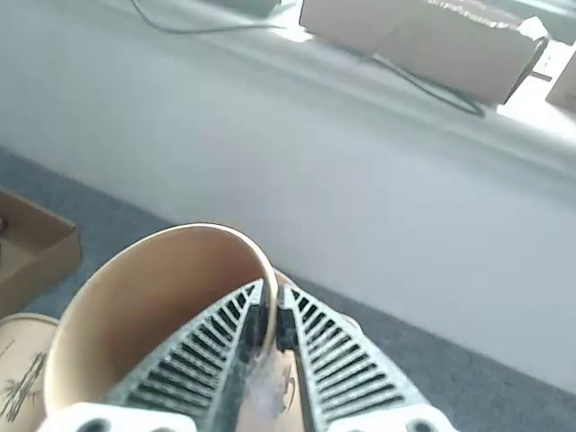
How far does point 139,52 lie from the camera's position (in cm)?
44.0

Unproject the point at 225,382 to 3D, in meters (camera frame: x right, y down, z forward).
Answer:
(-0.016, 0.036, 0.088)

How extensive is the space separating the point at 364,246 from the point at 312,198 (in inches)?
3.16

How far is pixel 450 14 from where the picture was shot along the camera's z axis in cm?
29.4

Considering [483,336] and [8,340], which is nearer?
[8,340]

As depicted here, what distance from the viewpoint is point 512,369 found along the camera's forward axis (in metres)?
0.475

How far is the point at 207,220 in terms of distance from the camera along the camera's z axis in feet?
1.726

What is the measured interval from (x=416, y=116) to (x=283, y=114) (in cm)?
13.9

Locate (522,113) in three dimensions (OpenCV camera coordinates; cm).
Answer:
(18.1, -8.3, 33.0)

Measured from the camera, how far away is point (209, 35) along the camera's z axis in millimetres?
357

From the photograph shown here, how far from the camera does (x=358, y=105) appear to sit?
1.263 feet

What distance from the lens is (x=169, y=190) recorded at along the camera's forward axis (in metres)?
0.523

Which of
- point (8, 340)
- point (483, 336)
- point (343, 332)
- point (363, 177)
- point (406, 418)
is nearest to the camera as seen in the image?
point (406, 418)

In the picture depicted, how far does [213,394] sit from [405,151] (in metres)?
0.346

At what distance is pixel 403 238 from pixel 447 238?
0.045m

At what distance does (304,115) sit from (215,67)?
104 millimetres

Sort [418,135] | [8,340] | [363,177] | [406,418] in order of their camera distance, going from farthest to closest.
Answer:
[363,177], [418,135], [8,340], [406,418]

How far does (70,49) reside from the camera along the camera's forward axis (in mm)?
469

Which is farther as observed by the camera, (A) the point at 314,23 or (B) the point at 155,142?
(B) the point at 155,142

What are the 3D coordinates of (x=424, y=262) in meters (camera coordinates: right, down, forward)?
(0.138, 0.051, 0.446)

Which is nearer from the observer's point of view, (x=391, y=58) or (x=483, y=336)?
(x=391, y=58)

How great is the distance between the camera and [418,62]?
0.318 m

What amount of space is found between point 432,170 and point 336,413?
347 mm
